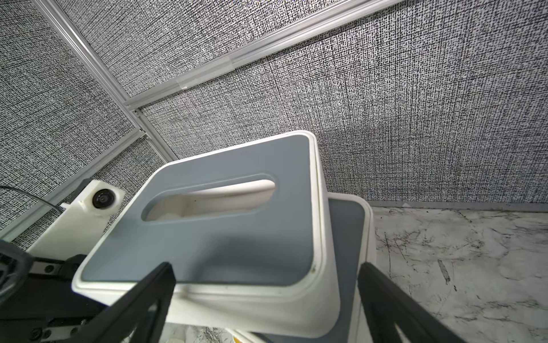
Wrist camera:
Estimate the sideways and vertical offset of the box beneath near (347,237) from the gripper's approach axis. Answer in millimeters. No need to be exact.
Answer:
61 mm right; 23 mm down
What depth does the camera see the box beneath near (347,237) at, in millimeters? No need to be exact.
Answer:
147 mm
